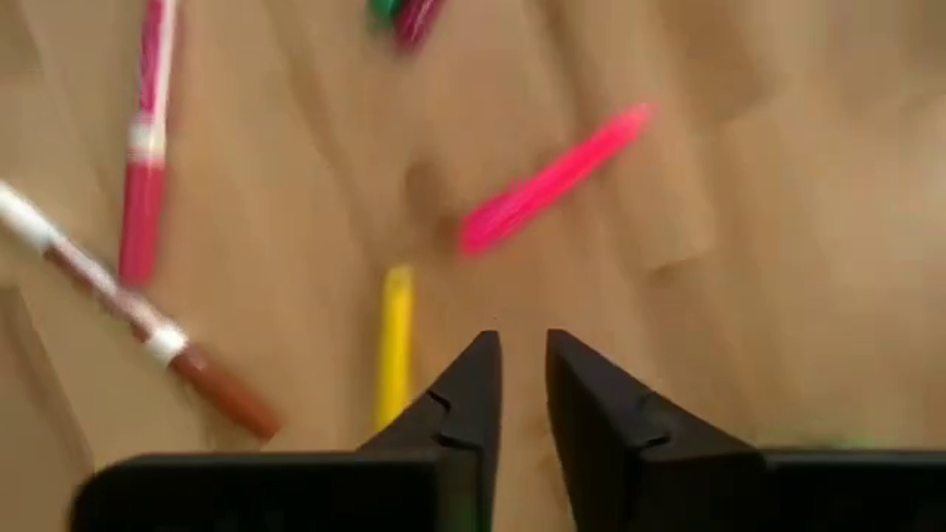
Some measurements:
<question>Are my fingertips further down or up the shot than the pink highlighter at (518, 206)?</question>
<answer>The fingertips are further down in the shot.</answer>
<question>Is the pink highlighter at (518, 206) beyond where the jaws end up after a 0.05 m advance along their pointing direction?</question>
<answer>Yes.</answer>
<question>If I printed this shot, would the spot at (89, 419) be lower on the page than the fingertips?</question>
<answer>Yes.</answer>
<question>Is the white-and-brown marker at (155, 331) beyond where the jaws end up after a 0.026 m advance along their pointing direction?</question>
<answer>Yes.</answer>
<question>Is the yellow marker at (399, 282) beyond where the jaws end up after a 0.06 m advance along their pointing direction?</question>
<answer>Yes.</answer>
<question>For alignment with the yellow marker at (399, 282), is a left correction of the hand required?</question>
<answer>Yes.</answer>
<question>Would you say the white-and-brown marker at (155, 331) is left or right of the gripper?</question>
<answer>Confirmed: left.</answer>
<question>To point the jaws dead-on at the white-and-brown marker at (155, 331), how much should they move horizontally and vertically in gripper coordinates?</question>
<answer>Go 0.130 m to the left and 0.028 m down.</answer>
